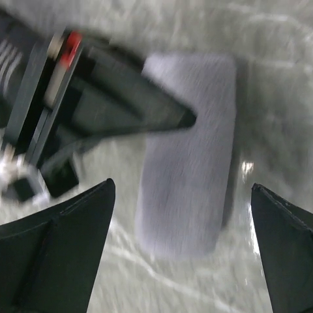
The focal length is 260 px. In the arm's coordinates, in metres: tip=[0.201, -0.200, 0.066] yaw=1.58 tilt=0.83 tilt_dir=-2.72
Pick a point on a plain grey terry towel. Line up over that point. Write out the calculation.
Plain grey terry towel: pixel (188, 163)
Going straight down, the gripper lands at: (197, 180)
Gap right in the picture ≈ -0.006 m
Gap up in the picture ≈ 0.012 m
Picture right, in the arm's axes = (cos(yaw), sin(yaw)) = (cos(1.58), sin(1.58)) = (-0.009, 1.000)
Picture up, in the arm's axes = (-sin(yaw), cos(yaw)) = (-1.000, -0.009)
Move = gap right × picture right + gap up × picture up = -0.006 × (-0.009, 1.000) + 0.012 × (-1.000, -0.009) = (-0.012, -0.006) m
Goal = tip + move = (0.201, -0.200) + (-0.012, -0.006) = (0.189, -0.206) m
Distance to move = √((-0.012)² + (-0.006)²) = 0.013 m
Already lined up (within 0.02 m)? 0.013 < 0.02, so yes
